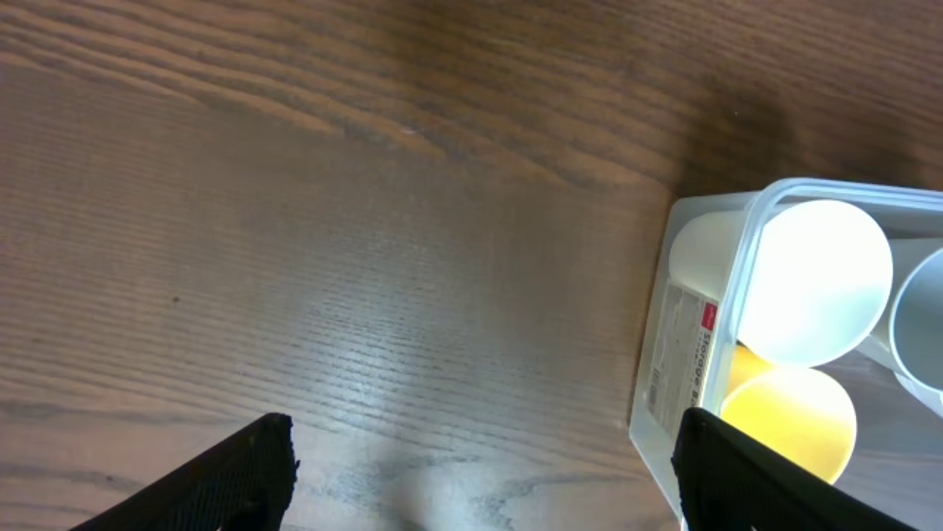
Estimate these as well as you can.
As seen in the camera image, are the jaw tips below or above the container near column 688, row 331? below
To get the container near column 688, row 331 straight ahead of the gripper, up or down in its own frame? down
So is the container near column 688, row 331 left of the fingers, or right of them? right
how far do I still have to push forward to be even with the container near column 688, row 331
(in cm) 13.4
